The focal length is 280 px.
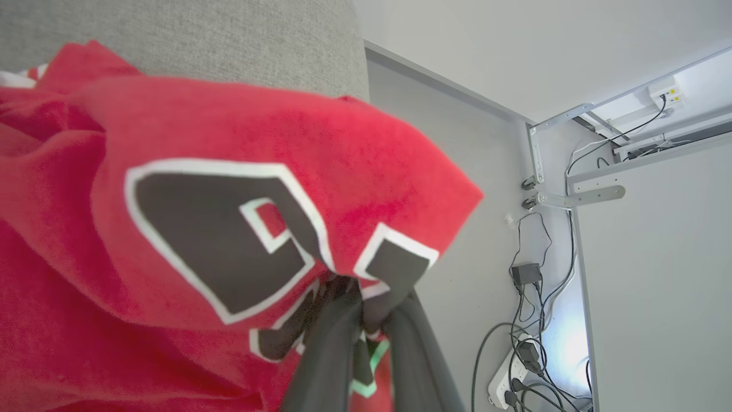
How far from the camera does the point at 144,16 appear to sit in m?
0.181

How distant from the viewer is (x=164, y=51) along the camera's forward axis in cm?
18.2

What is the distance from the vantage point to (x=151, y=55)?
0.579 feet

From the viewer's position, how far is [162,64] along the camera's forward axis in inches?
7.01
